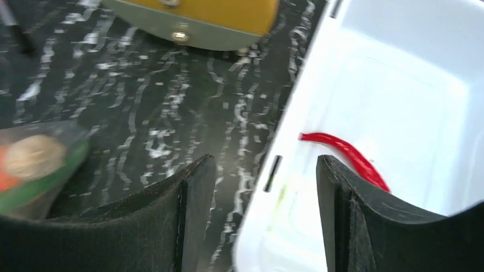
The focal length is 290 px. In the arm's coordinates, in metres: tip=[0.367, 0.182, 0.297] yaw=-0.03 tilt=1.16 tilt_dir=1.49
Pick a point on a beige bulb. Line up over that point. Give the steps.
Beige bulb: pixel (33, 159)
Spot straight below the gripper: (248, 192)
Offset right in the picture ≈ -0.228 m
Offset up in the picture ≈ 0.026 m
Picture right, in the arm's axes = (cos(yaw), sin(yaw)) = (cos(-0.03), sin(-0.03)) = (1.000, -0.030)
Picture up, in the arm's axes = (-sin(yaw), cos(yaw)) = (0.030, 1.000)
Move = offset right × picture right + offset up × picture up = -0.228 × (1.000, -0.030) + 0.026 × (0.030, 1.000) = (-0.227, 0.033) m
Target = tip + move = (0.367, 0.182) + (-0.227, 0.033) = (0.140, 0.215) m
Length of the move = √((-0.227)² + 0.033²) = 0.229 m
Lined up before the move (within 0.02 m)? 0.229 ≥ 0.02, so no
